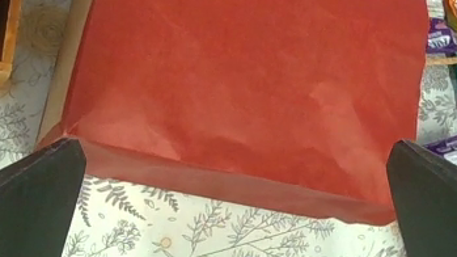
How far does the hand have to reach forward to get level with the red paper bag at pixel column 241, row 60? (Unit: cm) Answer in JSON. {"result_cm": 14.0}
